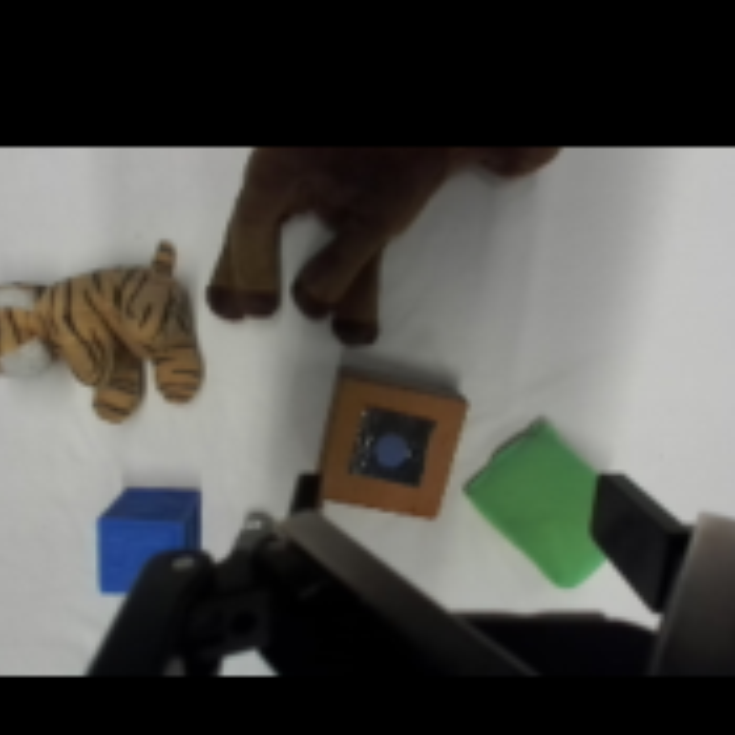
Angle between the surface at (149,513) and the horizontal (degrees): 85
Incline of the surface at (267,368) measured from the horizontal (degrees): 0
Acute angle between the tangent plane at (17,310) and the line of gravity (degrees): 63
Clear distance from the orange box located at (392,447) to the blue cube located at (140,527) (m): 0.09
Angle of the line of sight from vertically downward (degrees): 9
